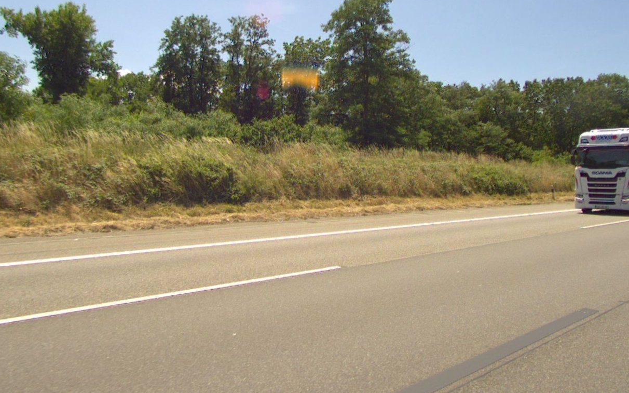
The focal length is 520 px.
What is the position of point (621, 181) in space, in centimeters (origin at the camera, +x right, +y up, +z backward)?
(1355, 65, -2450)

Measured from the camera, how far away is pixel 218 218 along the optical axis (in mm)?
16588

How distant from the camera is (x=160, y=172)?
17264mm

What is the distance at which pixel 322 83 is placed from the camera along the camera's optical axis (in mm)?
78164

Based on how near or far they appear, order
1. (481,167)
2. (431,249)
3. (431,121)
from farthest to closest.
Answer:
(431,121) > (481,167) > (431,249)

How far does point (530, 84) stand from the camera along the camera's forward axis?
7351cm

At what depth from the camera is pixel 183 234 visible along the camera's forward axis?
13.2 meters

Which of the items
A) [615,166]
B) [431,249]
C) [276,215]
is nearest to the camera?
[431,249]

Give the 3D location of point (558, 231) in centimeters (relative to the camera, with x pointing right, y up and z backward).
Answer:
(665, -92, -1501)

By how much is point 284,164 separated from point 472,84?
6664cm

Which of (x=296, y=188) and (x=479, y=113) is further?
(x=479, y=113)

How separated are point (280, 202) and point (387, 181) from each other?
7810 millimetres

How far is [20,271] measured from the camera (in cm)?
772

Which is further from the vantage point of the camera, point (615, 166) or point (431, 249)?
point (615, 166)

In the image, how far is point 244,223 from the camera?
16.6 m

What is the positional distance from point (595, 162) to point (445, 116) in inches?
1556

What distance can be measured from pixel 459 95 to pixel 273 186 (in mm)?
56183

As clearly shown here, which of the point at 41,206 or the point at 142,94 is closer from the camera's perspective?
the point at 41,206

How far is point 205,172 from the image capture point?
1839 cm

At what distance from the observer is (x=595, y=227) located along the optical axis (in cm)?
1625

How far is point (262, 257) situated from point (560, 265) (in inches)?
204

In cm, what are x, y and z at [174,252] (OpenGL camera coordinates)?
(-277, -107, -997)

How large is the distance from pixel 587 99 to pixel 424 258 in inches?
2894
